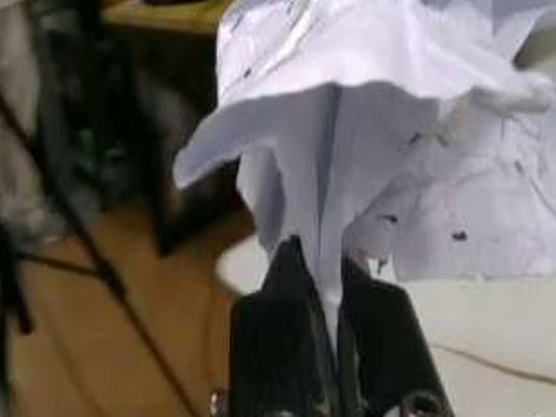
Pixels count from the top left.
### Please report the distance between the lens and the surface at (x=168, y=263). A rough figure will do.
2.30 m

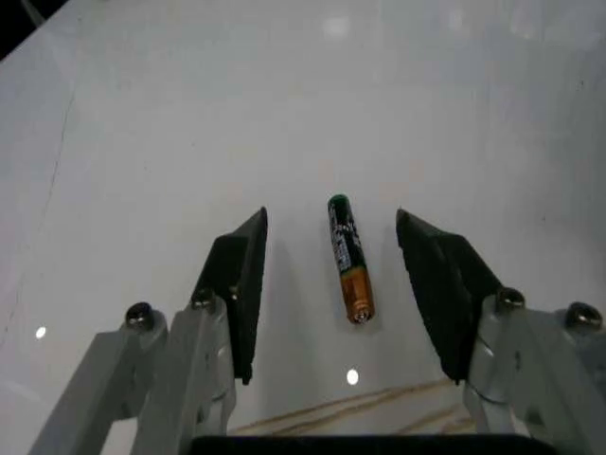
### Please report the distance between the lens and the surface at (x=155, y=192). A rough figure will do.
0.17 m

